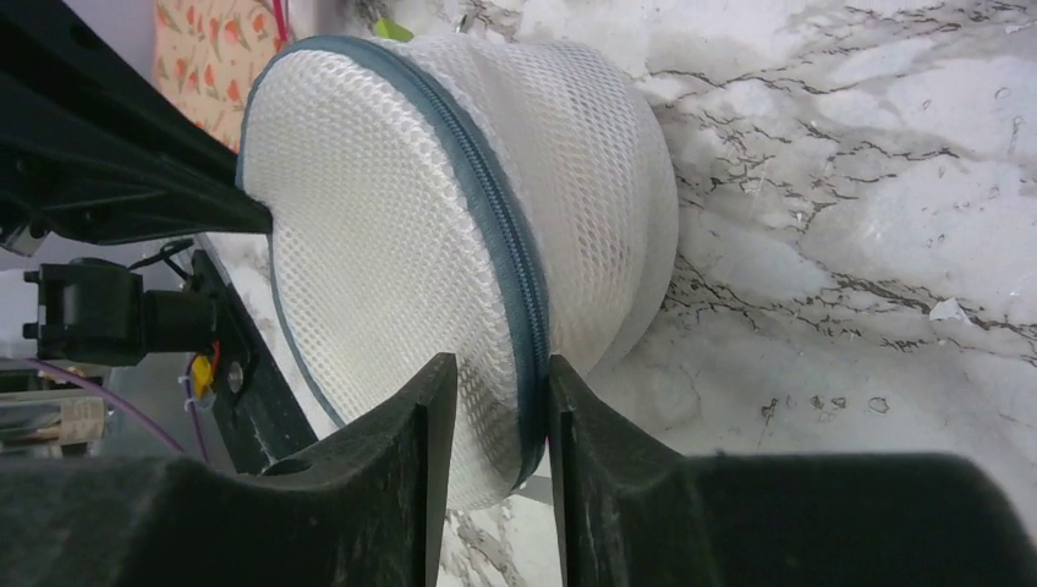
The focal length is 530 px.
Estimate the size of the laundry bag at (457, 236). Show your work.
Physical span ≈ 14.2 cm
Endpoints: (454, 36), (462, 508)
Span in the image = √((462 - 454)² + (508 - 36)²) = 472 px
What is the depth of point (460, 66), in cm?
14.1
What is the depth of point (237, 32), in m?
0.49
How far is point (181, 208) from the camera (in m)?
0.20
